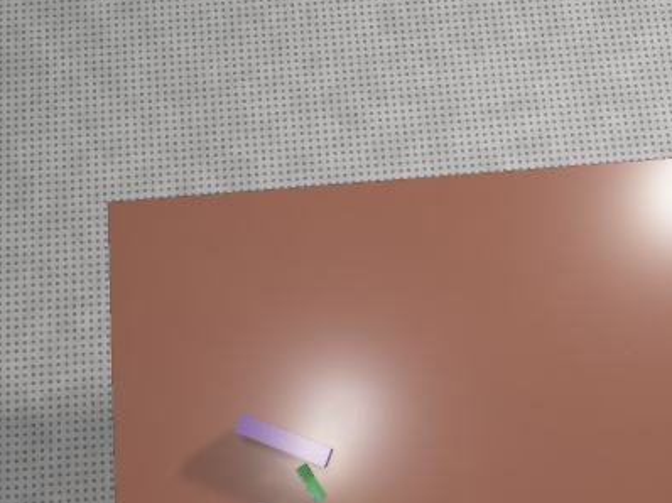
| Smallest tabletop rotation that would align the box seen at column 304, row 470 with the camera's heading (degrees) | 27° |
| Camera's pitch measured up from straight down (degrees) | 16° |
